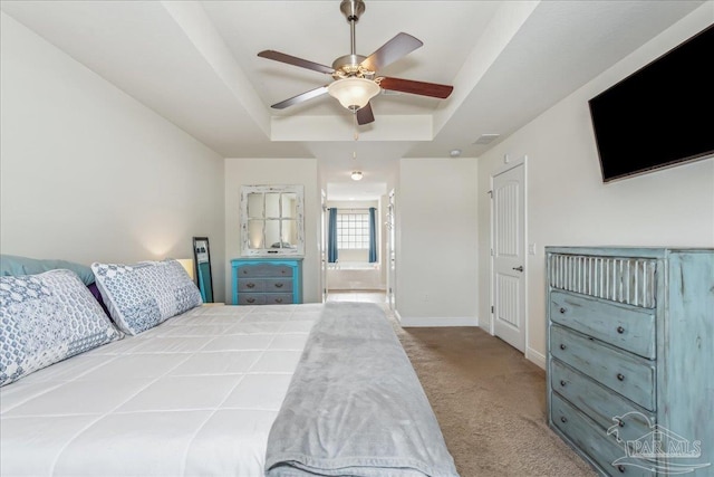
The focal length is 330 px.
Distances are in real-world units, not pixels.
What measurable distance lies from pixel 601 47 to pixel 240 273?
3788mm

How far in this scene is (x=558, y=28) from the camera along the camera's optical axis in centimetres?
174

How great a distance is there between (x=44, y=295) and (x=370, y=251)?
8.88m

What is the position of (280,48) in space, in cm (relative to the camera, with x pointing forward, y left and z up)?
(248, 58, 145)

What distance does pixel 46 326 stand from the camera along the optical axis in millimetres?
1234

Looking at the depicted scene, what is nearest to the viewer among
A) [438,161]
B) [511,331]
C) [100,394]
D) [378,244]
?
[100,394]

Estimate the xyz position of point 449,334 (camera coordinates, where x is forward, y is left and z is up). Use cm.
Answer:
(415, -117, -122)

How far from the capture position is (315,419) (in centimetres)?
88

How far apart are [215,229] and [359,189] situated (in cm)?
435

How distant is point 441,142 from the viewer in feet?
12.5

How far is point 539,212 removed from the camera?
3076mm

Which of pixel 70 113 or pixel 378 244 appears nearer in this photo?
pixel 70 113

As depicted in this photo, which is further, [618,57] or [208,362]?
[618,57]

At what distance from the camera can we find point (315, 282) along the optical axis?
15.3ft

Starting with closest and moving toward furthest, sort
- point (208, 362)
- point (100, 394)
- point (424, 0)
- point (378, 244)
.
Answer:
point (100, 394) → point (208, 362) → point (424, 0) → point (378, 244)

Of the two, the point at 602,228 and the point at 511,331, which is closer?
the point at 602,228

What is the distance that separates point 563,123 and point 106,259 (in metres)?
3.67

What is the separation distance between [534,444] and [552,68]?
236 cm

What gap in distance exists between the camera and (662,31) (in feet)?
5.98

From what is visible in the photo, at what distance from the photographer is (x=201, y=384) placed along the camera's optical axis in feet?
3.61

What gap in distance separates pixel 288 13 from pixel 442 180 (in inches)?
120

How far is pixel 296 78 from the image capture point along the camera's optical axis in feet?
9.48

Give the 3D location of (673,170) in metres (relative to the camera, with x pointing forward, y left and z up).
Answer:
(1.76, -1.71, 0.37)
